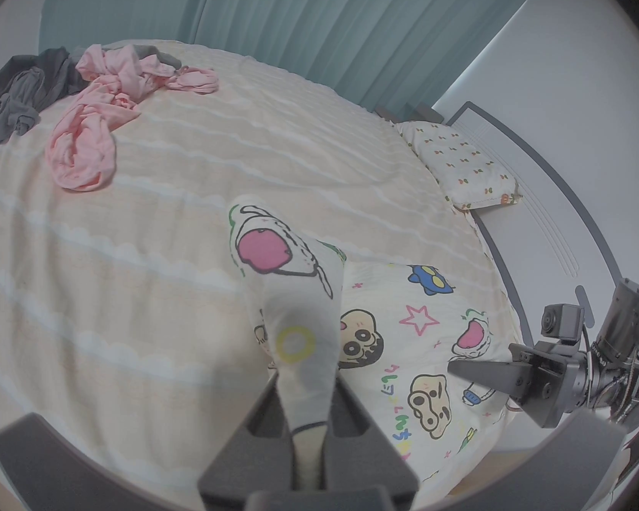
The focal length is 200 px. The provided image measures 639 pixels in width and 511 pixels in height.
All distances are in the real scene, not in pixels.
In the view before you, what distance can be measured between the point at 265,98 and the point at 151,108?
287 millimetres

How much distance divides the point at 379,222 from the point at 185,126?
34.5 cm

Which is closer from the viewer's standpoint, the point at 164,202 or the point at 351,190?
the point at 164,202

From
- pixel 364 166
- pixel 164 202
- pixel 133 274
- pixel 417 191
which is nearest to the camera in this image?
pixel 133 274

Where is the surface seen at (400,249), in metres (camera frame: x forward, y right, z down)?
(0.313, 0.132, -0.011)

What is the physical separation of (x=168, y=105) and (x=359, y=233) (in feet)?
1.320

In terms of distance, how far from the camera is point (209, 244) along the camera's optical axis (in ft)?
0.539

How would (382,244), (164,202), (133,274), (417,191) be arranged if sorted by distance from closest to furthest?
1. (133,274)
2. (164,202)
3. (382,244)
4. (417,191)

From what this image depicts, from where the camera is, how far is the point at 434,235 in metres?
0.420

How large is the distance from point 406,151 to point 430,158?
5.18 inches

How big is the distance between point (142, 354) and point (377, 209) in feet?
1.196

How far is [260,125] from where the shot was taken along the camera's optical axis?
316 mm

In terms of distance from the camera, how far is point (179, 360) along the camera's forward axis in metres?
0.110

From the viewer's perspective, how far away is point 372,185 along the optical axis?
14.92 inches

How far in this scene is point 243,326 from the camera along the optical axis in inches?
5.72

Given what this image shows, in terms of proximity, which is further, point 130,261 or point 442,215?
point 442,215

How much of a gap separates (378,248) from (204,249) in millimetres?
224

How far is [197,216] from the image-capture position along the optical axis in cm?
17.0

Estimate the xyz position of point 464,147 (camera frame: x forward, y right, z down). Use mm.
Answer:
(806, 744, -544)

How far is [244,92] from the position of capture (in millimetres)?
382

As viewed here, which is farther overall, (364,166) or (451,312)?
(364,166)

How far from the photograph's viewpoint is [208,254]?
16.0 cm

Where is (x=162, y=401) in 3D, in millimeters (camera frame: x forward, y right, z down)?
(88, -104, 99)
